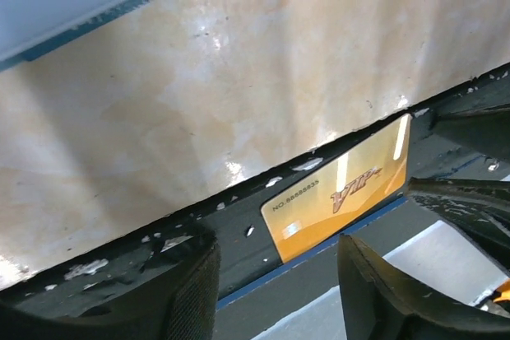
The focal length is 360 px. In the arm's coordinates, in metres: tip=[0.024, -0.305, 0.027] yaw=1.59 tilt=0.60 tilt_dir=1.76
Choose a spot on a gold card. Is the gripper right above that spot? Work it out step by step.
Gold card: at (315, 207)
Going straight down, the gripper lands at: (263, 220)
Offset right in the picture ≈ 0.028 m
Offset up in the picture ≈ -0.008 m (as if seen from straight overhead; perspective puts the point's pixel above the landing spot)
Picture right, in the arm's axes = (cos(yaw), sin(yaw)) = (cos(1.59), sin(1.59)) = (-0.019, 1.000)
Picture up, in the arm's axes = (-sin(yaw), cos(yaw)) = (-1.000, -0.019)
Move = offset right × picture right + offset up × picture up = 0.028 × (-0.019, 1.000) + (-0.008) × (-1.000, -0.019) = (0.007, 0.028) m
Goal = tip + move = (0.024, -0.305) + (0.007, 0.028) = (0.031, -0.277) m
Length of the move = √(0.007² + 0.028²) = 0.029 m
Lined up (within 0.02 m)? 0.029 ≥ 0.02, so no
